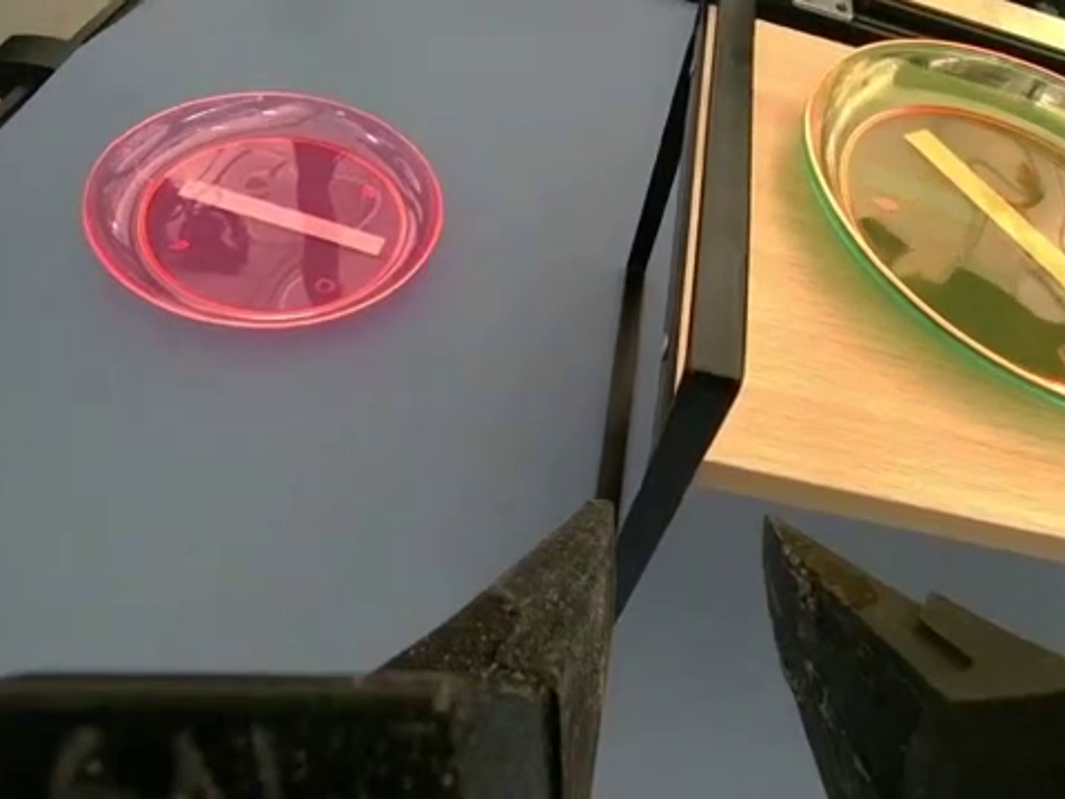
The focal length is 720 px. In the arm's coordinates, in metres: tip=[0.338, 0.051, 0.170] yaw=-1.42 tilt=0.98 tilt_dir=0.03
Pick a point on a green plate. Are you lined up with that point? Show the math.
Green plate: pixel (1028, 211)
Spot straight below the gripper: (551, 741)
Offset right in the image ~ 0.133 m
Offset up in the image ~ 0.139 m
Image right, in the arm's axes = (cos(yaw), sin(yaw)) = (cos(-1.42), sin(-1.42)) = (0.150, -0.989)
Image up, in the arm's axes = (-sin(yaw), cos(yaw)) = (0.989, 0.150)
Move = offset right * image right + offset up * image up = 0.133 * (0.150, -0.989) + 0.139 * (0.989, 0.150) = (0.157, -0.111) m
Goal = tip + move = (0.338, 0.051) + (0.157, -0.111) = (0.495, -0.060) m
Length of the move = sqrt(0.157**2 + (-0.111)**2) = 0.192 m
Lined up (within 0.02 m)? 0.192 >= 0.02, so no
